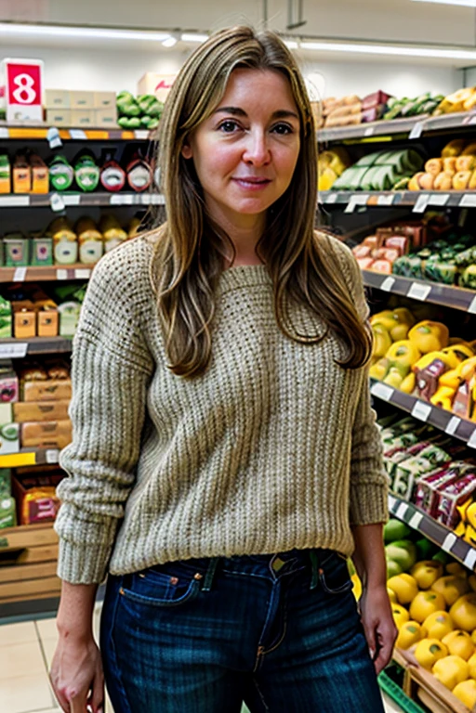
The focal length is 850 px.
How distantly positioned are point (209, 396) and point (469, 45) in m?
7.23

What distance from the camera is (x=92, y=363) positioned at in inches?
48.2

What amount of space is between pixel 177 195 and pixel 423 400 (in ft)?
5.99

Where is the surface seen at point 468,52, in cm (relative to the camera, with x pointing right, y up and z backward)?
(205, 271, -755)

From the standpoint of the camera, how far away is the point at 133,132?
367 cm

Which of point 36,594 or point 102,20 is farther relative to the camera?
point 102,20

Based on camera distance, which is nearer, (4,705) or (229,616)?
(229,616)

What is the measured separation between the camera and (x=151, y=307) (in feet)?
4.02

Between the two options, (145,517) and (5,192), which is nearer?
(145,517)

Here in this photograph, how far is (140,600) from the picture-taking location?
47.9 inches

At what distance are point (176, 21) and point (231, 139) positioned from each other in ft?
19.9

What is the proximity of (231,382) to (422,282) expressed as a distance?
5.95ft

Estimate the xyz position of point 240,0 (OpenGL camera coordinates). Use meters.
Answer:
(0.02, 2.90, -6.89)

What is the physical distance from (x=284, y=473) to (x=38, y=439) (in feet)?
8.57

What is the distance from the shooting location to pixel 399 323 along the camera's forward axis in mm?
3363

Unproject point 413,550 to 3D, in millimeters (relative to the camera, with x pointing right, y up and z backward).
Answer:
(651, -721, -3152)

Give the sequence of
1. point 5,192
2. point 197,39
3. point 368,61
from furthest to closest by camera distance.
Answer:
1. point 368,61
2. point 197,39
3. point 5,192

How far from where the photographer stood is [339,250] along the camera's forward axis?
4.56ft

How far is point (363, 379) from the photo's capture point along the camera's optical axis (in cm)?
133

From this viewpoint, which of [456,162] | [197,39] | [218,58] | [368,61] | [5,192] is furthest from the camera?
[368,61]

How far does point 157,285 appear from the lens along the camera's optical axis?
48.3 inches

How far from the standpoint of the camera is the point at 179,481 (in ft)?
4.03

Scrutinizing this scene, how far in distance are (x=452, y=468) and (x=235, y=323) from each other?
72.2 inches
